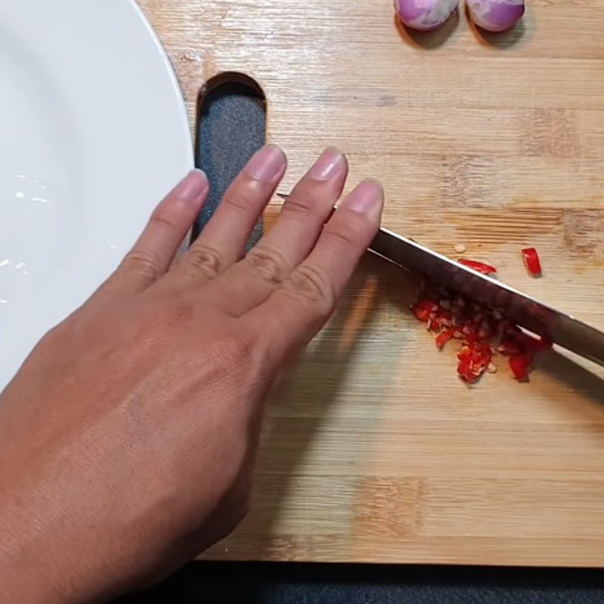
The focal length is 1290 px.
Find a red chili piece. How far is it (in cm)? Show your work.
Location: (478, 266)
Edge pixels: (458, 260), (496, 272)
Size in pixels = sqrt((496 - 458)^2 + (272 - 260)^2) = 40 px
True size ≈ 1.8 cm
Depth = focal length * true size / size in pixels = 1290 * 1.8 / 40 = 58.0 cm
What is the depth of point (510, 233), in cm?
59.4
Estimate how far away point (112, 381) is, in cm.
48.7
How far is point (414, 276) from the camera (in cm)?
58.5
